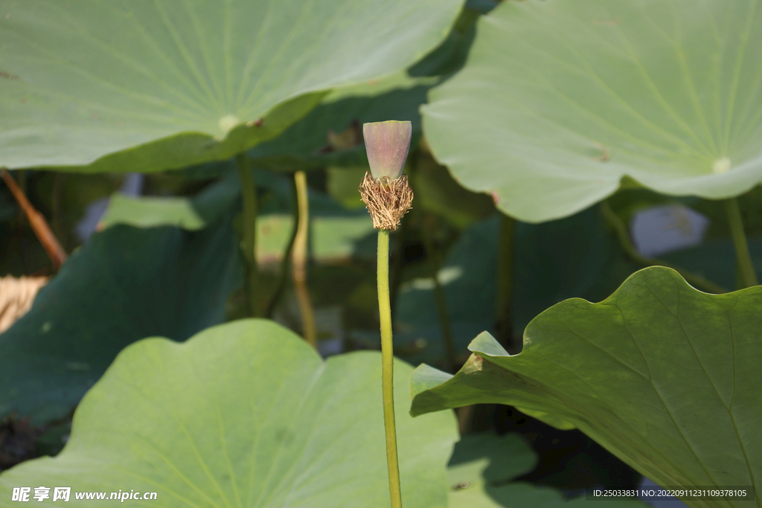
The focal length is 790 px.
the brown stamen cluster physical width = 3.3 cm.
the lotus seed pod width, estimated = 2.9 cm.
range to the lotus seed pod = 51.6 cm.
